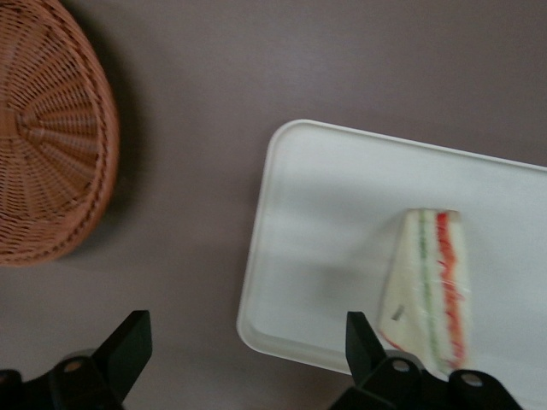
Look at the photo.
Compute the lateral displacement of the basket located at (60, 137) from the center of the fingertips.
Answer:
Left 8.4 inches.
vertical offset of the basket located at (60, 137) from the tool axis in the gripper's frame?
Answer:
Up 3.8 inches.
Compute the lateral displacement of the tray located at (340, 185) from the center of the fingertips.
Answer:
Right 3.1 inches.
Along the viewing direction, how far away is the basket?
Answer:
13.6 inches.
